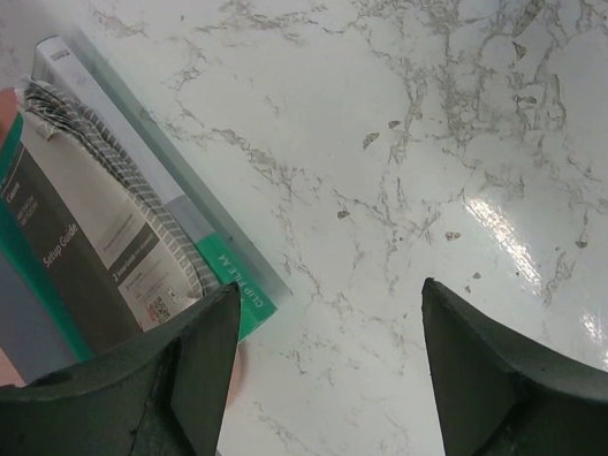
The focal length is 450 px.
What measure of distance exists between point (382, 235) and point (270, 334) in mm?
149

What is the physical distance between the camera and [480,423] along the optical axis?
86 millimetres

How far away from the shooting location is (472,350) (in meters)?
0.091

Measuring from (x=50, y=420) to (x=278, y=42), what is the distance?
1.108 ft

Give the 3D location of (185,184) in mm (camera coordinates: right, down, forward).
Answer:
(-108, -39, 423)

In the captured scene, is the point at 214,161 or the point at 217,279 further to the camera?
the point at 214,161

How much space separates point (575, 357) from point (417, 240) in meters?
0.135

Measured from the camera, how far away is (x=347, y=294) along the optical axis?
1.210 ft

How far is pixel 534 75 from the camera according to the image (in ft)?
0.889

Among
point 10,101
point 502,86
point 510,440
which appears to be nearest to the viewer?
point 510,440

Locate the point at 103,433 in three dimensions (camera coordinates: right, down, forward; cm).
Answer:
(-2.8, 2.8, 6.4)

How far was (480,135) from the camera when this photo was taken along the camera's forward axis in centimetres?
29.4

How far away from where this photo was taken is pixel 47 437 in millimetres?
53

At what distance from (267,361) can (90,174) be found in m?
0.226

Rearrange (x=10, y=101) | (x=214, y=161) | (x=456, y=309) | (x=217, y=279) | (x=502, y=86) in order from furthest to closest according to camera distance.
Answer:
(x=10, y=101) > (x=214, y=161) > (x=217, y=279) > (x=502, y=86) > (x=456, y=309)

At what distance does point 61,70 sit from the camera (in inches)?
15.94

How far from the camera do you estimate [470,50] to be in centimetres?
28.5

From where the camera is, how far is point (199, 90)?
39.2 centimetres

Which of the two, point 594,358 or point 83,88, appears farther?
point 83,88

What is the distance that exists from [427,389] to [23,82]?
40.3 cm

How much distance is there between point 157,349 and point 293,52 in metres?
0.299

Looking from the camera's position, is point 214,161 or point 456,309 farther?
point 214,161

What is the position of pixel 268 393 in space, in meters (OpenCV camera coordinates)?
(-0.033, 0.159, 0.434)
